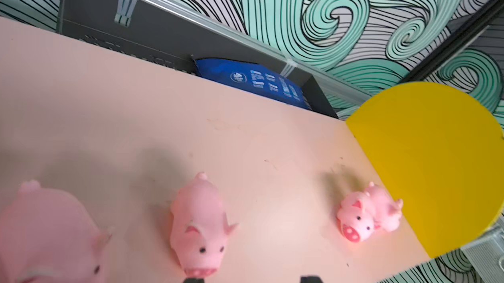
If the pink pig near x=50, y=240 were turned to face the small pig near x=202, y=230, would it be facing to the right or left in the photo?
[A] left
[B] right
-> B
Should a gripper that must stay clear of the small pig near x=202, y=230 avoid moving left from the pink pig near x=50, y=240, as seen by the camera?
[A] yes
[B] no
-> B
